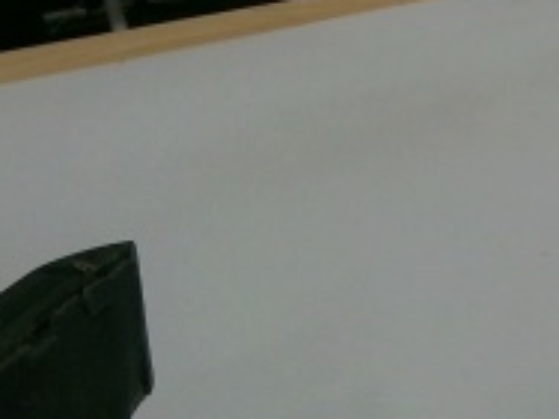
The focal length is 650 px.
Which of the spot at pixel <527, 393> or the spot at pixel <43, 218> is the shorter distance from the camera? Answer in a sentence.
The spot at pixel <527, 393> is closer to the camera.

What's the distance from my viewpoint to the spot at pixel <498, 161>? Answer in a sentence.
The camera is 0.304m from the spot at pixel <498, 161>.

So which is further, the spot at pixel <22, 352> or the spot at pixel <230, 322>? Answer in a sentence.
The spot at pixel <230, 322> is further.

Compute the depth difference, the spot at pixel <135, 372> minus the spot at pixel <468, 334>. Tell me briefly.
Just about -0.132m.

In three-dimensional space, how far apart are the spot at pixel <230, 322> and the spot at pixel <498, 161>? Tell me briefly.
About 0.153m apart.

